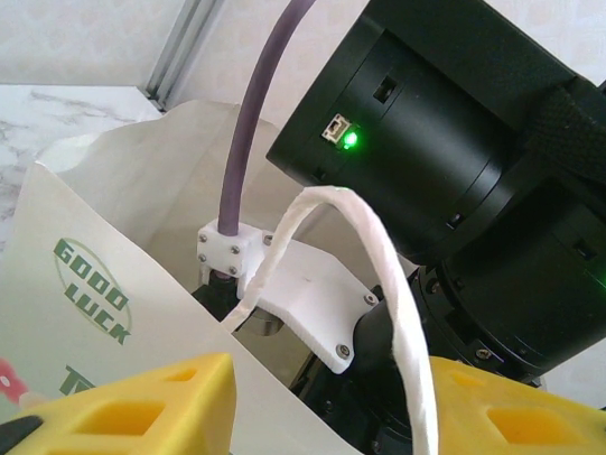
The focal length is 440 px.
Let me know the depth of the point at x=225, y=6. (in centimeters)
66.7
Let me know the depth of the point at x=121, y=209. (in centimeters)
20.4
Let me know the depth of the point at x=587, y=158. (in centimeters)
9.9
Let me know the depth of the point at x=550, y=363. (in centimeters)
13.4
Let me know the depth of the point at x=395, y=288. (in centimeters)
7.1
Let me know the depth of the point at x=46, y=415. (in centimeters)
6.6
